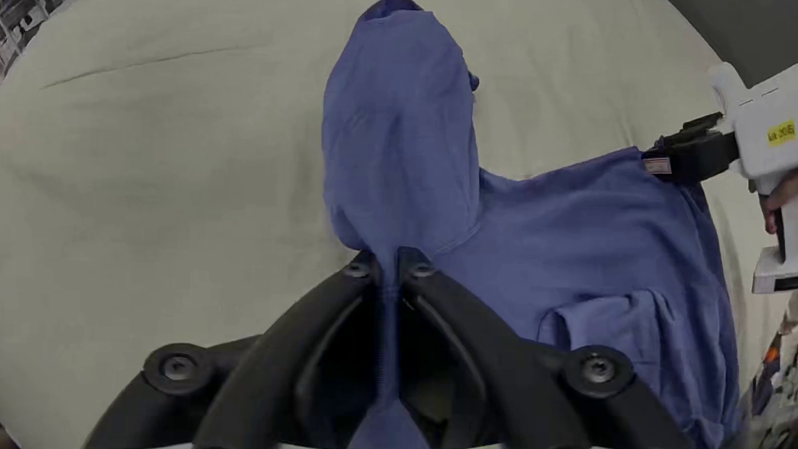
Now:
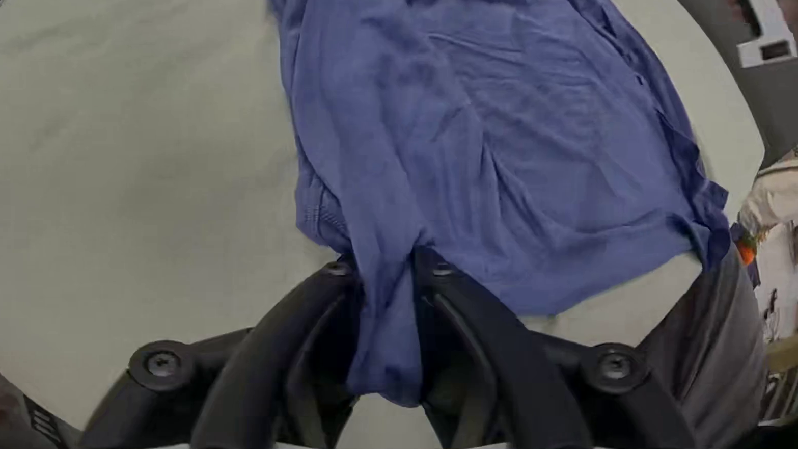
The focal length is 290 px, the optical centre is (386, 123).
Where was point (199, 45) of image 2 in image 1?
[203, 310]
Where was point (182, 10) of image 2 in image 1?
[174, 233]
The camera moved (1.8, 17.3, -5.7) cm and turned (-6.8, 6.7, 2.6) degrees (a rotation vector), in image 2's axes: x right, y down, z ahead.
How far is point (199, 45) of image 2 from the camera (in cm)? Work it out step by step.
Same point in image 1: (203, 310)
Lens distortion: too large to triangulate
Estimated depth ≈ 19.5 cm
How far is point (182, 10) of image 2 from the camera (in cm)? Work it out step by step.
Same point in image 1: (174, 233)
Lens distortion: too large to triangulate
Estimated depth ≈ 21.3 cm
